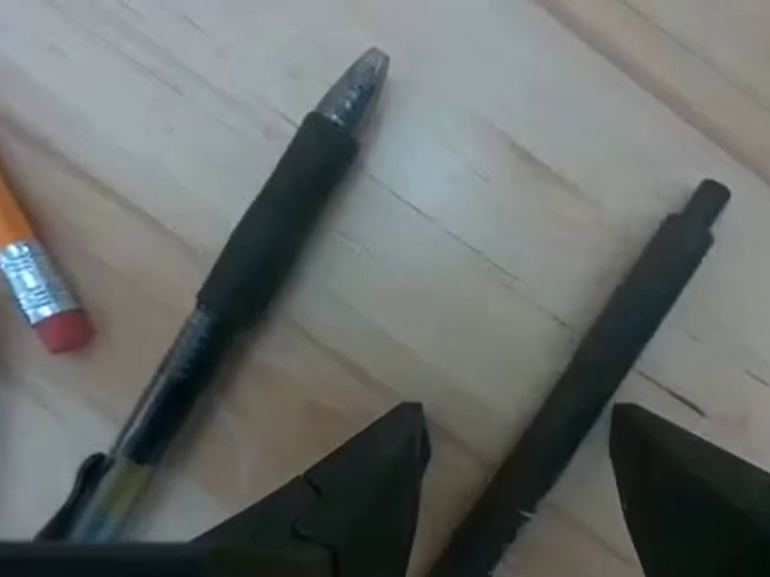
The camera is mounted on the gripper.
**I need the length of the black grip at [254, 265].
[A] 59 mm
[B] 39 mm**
[B]

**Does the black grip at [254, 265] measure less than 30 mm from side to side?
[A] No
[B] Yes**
[B]

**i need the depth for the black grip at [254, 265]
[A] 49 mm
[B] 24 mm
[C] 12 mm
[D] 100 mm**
[D]

